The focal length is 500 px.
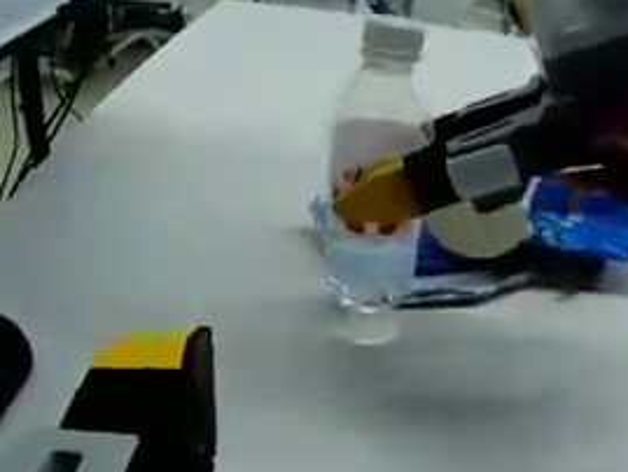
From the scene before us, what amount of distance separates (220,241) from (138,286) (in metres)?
0.081

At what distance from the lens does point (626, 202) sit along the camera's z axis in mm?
226

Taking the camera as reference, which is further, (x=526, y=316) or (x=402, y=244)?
(x=526, y=316)

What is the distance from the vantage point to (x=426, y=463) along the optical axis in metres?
0.250

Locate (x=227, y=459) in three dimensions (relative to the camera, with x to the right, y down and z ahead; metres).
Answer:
(-0.055, 0.121, 0.250)

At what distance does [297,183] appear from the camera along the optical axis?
18.87 inches

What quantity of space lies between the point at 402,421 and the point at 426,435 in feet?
0.051

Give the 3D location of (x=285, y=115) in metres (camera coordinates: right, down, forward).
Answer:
(-0.037, -0.144, 0.600)

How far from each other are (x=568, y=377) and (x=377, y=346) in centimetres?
12.9

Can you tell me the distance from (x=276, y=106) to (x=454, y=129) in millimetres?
376

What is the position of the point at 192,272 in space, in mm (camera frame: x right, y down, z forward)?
(-93, 30, 368)

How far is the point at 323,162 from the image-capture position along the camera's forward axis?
51.3cm

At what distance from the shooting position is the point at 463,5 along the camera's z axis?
3.043 m

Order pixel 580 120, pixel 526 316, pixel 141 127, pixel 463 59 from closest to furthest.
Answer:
pixel 580 120
pixel 526 316
pixel 141 127
pixel 463 59

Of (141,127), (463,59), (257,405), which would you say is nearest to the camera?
(257,405)

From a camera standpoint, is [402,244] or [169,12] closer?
[402,244]

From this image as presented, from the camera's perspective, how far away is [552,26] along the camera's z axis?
0.184 m

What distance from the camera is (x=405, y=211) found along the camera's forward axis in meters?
0.235

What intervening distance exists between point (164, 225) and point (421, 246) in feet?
0.701

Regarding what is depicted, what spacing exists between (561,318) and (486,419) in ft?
0.384

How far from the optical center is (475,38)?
3.431ft

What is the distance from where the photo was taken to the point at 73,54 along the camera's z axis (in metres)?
2.535

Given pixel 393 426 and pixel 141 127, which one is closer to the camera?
pixel 393 426
